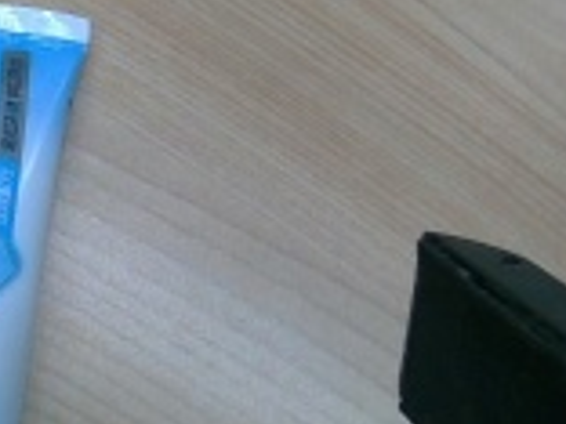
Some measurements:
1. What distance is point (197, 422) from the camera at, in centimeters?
19.7 cm.
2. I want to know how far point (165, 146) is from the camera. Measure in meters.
0.211 m.
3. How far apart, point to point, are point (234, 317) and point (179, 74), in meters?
0.068 m.
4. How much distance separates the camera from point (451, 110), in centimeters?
24.4 cm.
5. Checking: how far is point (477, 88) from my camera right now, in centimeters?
24.9 cm.
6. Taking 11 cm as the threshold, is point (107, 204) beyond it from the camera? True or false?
True.
